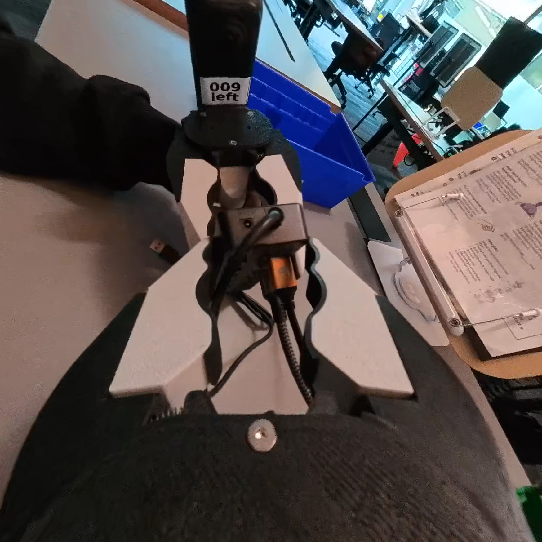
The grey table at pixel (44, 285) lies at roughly 208 millimeters from the camera.
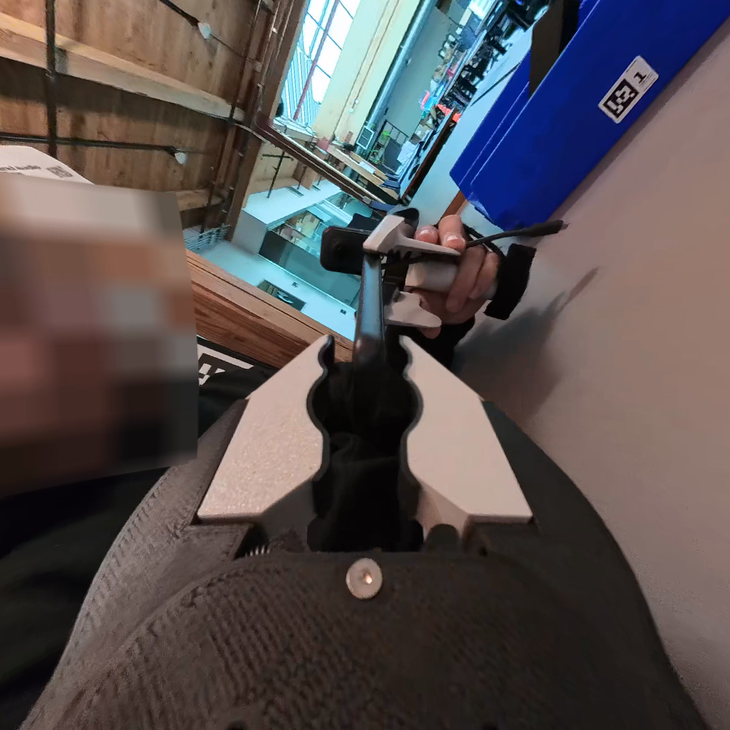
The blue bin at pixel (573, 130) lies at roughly 308 millimeters from the camera.
